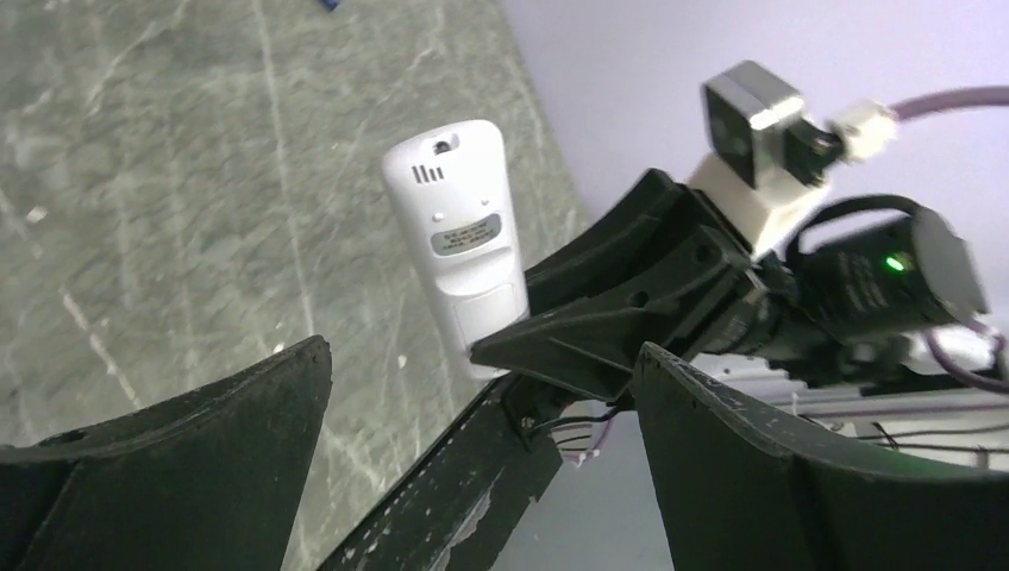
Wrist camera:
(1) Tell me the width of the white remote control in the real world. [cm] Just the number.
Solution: 4.3
